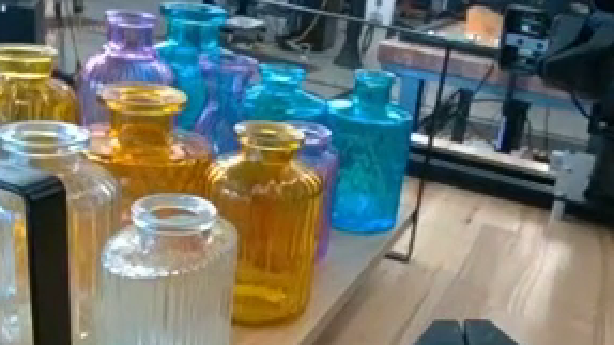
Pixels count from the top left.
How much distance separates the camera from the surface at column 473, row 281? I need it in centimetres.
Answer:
54.0
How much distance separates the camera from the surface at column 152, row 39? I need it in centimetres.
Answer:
46.7
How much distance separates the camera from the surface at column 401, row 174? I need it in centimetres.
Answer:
50.8
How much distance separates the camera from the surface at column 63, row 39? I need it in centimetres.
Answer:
461.4
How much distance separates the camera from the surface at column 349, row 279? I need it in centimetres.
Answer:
42.9
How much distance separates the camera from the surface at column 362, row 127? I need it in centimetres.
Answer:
48.4
